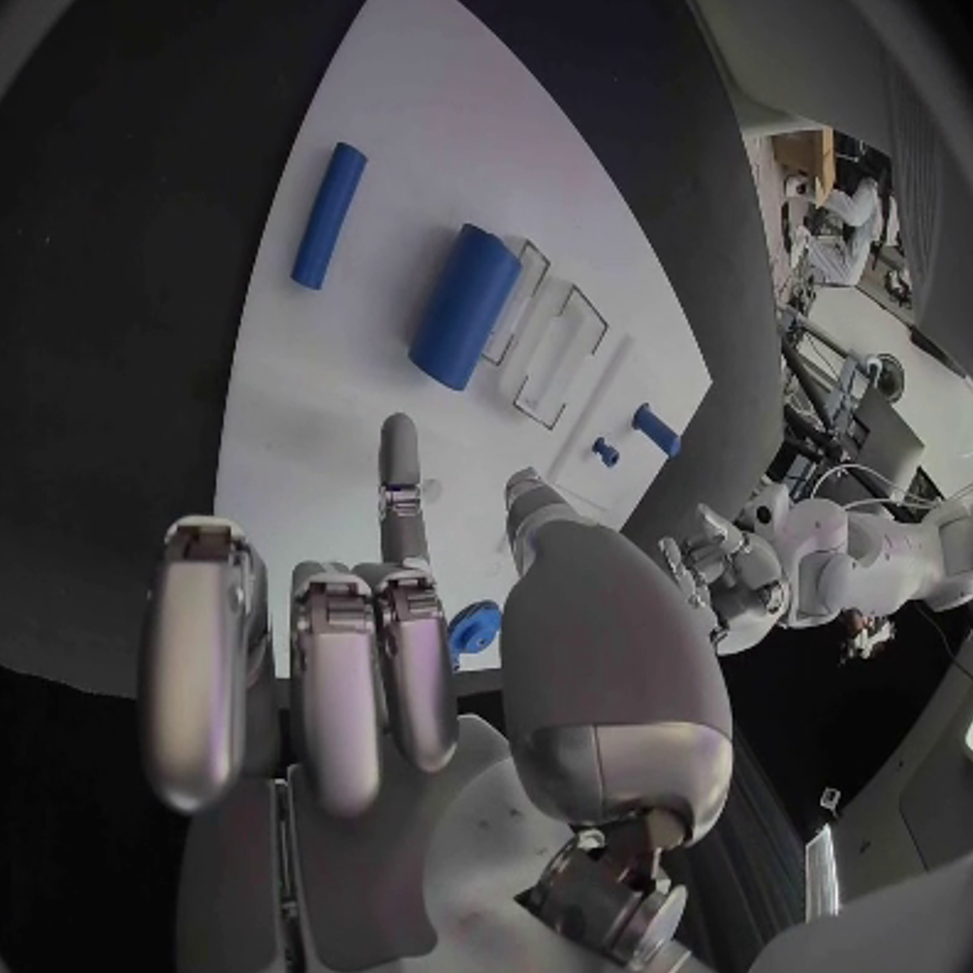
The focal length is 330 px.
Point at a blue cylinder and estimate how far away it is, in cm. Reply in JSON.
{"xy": [477, 278], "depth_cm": 12.7}
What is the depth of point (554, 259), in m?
0.162
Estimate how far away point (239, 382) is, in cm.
13.4
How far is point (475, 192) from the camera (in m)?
0.129
